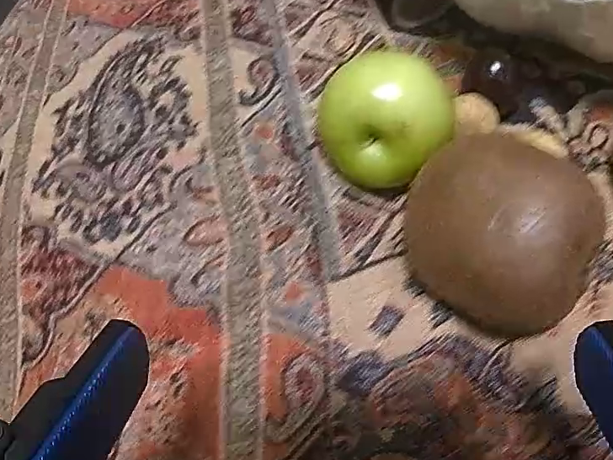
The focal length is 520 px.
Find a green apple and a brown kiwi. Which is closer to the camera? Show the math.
Green apple: pixel (386, 119), depth ~ 16.6 cm
Brown kiwi: pixel (503, 228), depth ~ 13.4 cm
Comparison: 13.4 < 16.6
Answer: brown kiwi
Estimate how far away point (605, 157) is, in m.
0.195
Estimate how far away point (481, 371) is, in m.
0.150
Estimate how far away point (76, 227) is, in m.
0.186
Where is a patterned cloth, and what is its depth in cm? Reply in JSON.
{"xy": [166, 127], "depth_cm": 21.5}
